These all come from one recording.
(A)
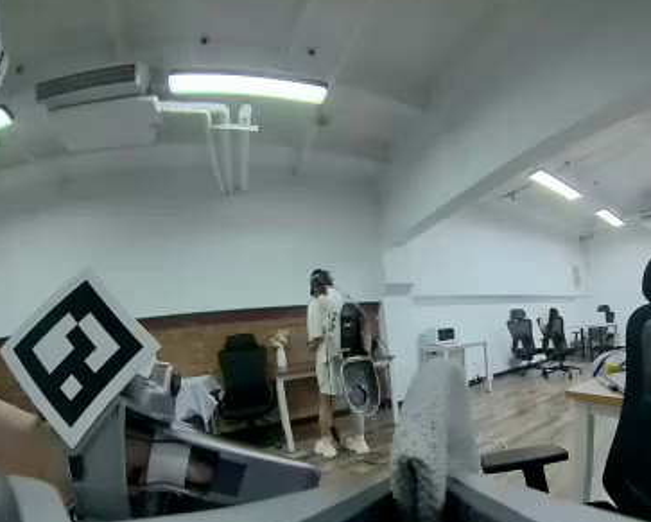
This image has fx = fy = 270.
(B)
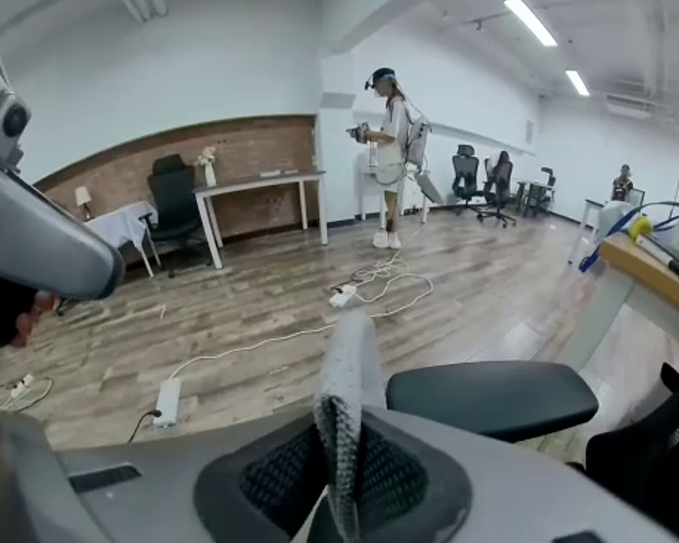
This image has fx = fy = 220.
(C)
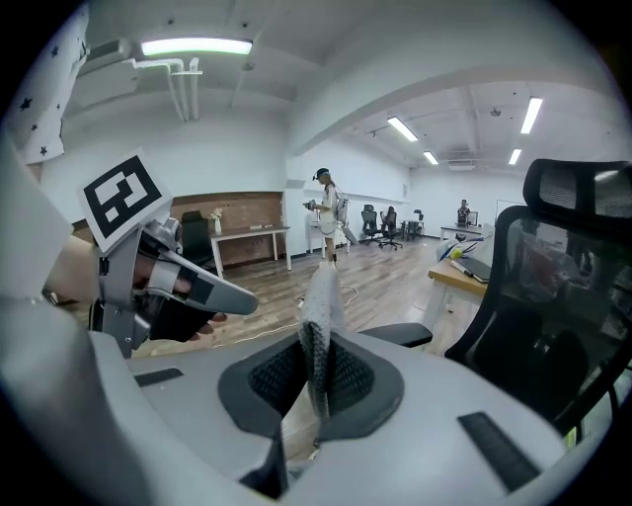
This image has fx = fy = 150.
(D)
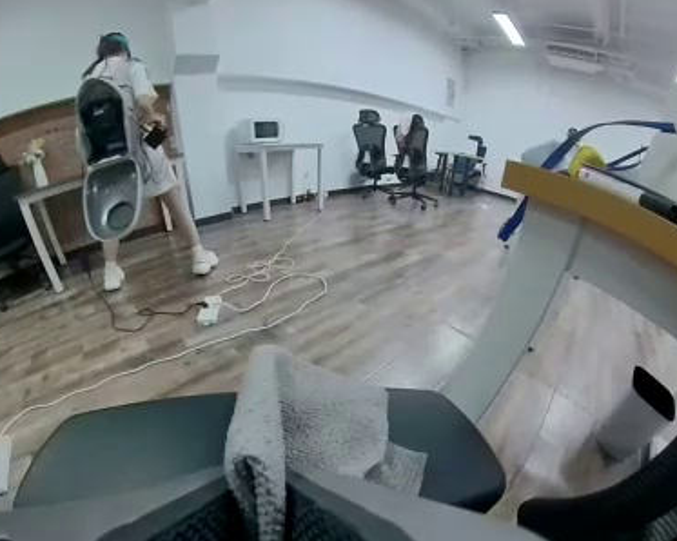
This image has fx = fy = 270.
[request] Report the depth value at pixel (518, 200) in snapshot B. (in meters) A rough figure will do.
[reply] About 3.9 metres
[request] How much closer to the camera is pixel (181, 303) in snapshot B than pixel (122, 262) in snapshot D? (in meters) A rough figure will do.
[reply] 0.3 metres
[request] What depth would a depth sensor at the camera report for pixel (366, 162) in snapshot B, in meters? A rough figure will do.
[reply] About 2.9 metres
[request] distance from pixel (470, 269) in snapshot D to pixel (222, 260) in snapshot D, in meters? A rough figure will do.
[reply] About 1.8 metres
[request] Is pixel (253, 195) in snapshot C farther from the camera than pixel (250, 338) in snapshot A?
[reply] No
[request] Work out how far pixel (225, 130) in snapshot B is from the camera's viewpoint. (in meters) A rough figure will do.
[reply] About 2.1 metres
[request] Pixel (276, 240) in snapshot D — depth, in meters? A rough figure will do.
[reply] About 2.3 metres
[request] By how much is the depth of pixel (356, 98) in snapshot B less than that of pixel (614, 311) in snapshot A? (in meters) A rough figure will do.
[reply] 1.2 metres
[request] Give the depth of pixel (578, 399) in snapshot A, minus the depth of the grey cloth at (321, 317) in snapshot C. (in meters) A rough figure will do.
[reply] 0.4 metres
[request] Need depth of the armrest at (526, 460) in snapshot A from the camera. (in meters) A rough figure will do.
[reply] About 0.4 metres
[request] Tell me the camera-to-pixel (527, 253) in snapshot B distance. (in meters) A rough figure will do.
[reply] About 2.1 metres
